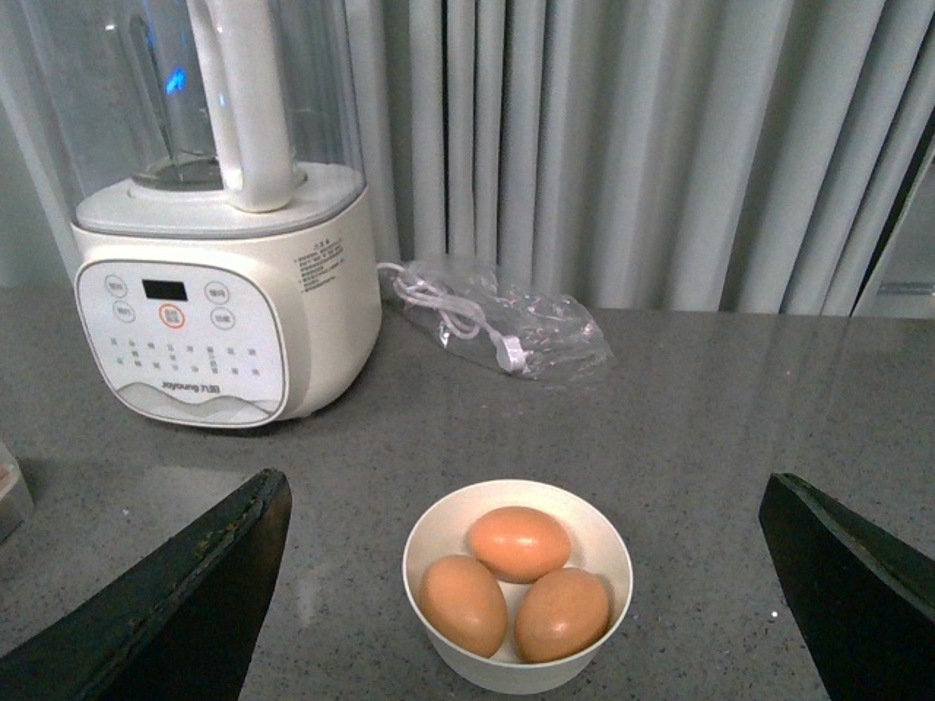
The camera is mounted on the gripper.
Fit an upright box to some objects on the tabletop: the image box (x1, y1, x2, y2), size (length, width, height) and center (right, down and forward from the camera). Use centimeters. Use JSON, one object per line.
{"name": "white bowl", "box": [402, 479, 633, 694], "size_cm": [11.4, 11.3, 4.5], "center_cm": [2.7, 12.9, 31.4]}

